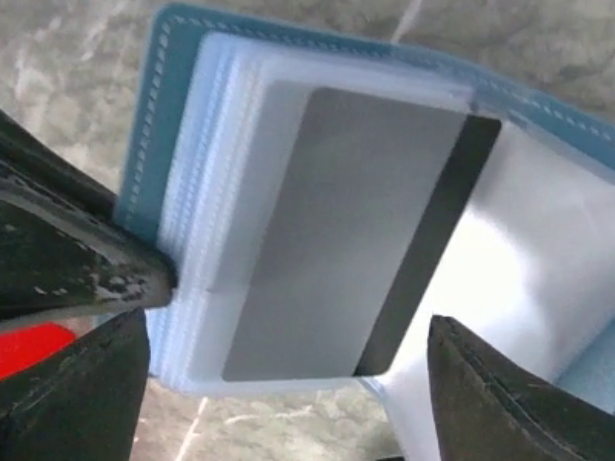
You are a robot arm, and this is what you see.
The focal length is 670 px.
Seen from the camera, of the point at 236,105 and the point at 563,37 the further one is the point at 563,37.
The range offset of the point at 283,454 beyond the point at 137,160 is 105 mm.
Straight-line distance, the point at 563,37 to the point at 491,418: 111 mm.
